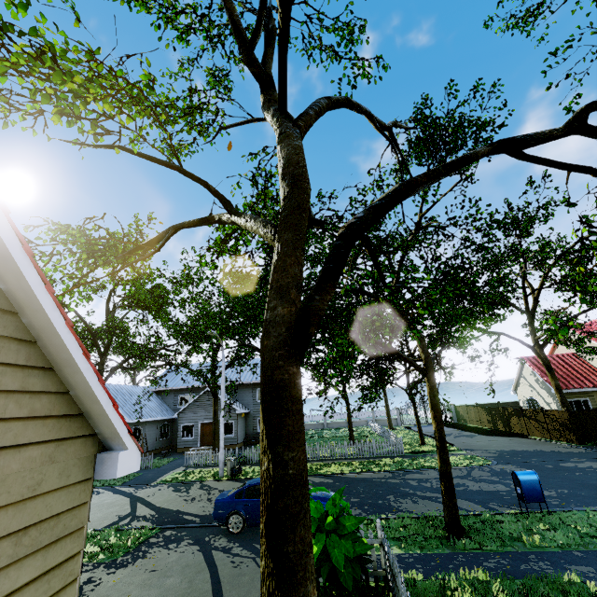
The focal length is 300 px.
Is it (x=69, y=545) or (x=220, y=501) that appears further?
(x=220, y=501)

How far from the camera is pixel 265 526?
2.49 meters

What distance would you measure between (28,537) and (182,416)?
30.0 meters

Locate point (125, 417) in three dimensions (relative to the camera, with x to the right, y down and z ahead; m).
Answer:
(-14.66, 10.07, 25.28)

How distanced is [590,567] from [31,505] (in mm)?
10883

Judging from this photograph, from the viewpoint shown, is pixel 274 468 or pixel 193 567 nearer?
pixel 274 468

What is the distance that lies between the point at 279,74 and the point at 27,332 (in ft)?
14.5

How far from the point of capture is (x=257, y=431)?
31562 millimetres

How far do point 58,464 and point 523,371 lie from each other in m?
38.1

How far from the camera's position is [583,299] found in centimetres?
414

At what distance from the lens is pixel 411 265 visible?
18.1 feet

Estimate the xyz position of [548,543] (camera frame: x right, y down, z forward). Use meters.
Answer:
(6.58, 6.43, 7.84)

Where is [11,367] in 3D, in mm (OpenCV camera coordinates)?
(-2821, 683, 2936)

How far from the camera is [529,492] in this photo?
9.82 m

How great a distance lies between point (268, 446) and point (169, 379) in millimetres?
37214

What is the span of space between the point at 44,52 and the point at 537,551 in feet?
43.8

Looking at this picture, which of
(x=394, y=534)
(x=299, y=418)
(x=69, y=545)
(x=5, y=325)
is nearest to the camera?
(x=299, y=418)

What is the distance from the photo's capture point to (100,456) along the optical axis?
3857 millimetres

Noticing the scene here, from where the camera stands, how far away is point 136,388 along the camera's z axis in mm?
31328

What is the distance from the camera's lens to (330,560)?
571 centimetres

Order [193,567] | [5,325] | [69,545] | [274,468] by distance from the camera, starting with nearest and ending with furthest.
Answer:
[274,468], [5,325], [69,545], [193,567]

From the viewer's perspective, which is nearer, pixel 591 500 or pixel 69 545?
pixel 69 545

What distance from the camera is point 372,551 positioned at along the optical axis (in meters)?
6.82
